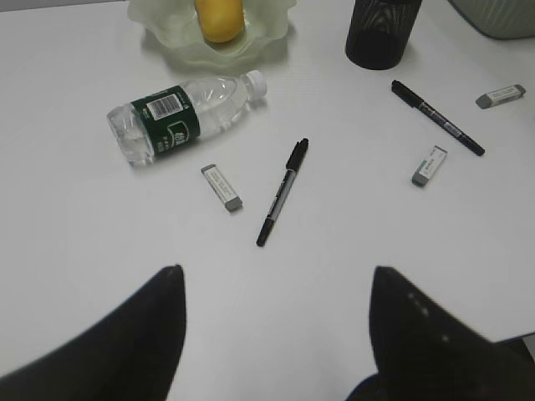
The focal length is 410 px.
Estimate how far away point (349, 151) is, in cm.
46.0
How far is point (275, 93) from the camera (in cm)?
51.1
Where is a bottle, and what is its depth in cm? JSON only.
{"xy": [149, 125], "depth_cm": 40.6}
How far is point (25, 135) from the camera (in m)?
0.460
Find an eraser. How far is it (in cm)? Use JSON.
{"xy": [435, 158], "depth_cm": 44.4}
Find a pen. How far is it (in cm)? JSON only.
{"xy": [399, 89], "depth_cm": 50.8}
